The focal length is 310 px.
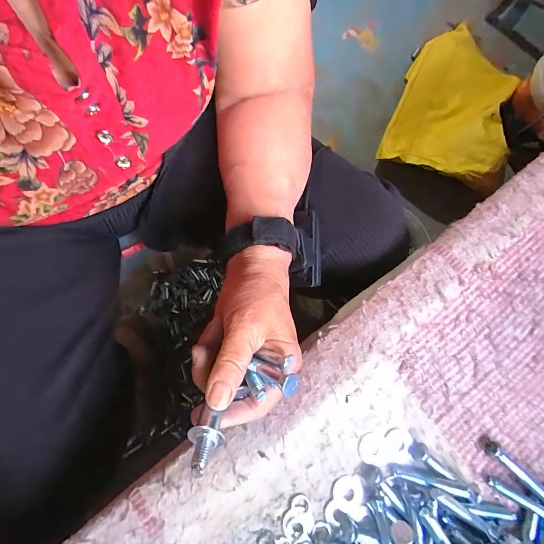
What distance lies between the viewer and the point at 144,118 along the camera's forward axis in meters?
0.255

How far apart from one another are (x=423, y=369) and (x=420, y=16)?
1184 millimetres

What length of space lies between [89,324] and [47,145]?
186mm

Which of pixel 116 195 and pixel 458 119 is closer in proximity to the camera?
pixel 116 195

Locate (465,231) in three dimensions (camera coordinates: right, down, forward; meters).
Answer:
(0.172, -0.036, 0.279)

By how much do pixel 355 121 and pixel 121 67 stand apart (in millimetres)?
891

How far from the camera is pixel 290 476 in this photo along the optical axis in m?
0.228

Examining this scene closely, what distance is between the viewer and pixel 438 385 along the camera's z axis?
0.249 meters

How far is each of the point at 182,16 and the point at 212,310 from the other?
531mm

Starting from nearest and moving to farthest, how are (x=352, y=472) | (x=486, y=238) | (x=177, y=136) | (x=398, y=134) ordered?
(x=352, y=472) → (x=486, y=238) → (x=177, y=136) → (x=398, y=134)

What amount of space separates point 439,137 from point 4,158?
2.972ft

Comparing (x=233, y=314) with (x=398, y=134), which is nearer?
(x=233, y=314)

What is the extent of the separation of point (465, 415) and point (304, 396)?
0.129 m

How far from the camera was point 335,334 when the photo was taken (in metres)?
0.255

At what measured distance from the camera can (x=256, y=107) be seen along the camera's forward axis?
0.914ft

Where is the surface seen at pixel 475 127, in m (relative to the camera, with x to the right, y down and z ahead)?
(0.493, -0.351, 0.763)

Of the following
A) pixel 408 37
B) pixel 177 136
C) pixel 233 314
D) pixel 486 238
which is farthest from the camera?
pixel 408 37

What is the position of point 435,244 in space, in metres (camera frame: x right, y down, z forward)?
(0.145, -0.024, 0.278)

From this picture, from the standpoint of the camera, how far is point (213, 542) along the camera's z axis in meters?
0.220

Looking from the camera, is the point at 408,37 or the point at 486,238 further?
the point at 408,37

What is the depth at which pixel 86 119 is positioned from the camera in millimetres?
240

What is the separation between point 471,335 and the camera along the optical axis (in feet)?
0.838

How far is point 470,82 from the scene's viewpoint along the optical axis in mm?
823
